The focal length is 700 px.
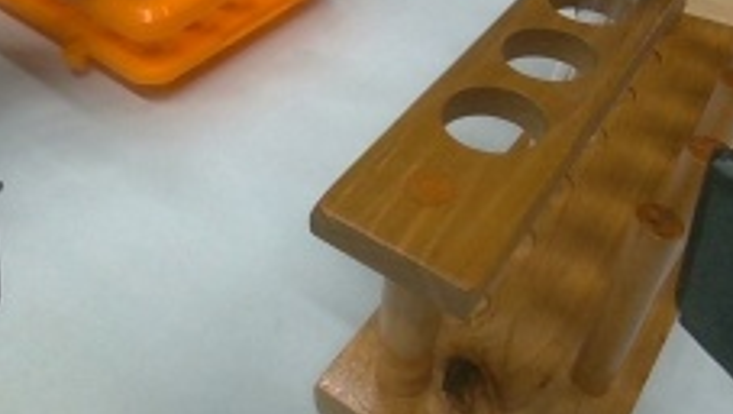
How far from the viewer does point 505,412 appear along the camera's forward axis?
18.8cm

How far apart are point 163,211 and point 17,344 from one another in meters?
0.067

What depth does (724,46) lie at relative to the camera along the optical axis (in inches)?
11.85

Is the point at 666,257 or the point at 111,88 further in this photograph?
the point at 111,88

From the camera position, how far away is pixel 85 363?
207mm

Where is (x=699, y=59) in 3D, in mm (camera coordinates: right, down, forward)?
(130, -59, 295)

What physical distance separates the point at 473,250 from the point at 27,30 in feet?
0.974

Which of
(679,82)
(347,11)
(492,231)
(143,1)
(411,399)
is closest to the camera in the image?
(492,231)

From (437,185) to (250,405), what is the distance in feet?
0.315

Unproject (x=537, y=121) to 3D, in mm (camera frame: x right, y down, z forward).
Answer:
(37, -19, 162)

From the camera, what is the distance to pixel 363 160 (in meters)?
0.147

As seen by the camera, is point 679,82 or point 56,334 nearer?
point 56,334

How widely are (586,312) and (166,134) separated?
6.69 inches

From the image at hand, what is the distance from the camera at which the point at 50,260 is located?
0.233 metres

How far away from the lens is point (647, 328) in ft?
0.680

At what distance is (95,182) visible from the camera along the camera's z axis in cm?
26.0

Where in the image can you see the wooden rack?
[553, 72]

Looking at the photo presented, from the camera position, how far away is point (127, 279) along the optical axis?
0.230 metres
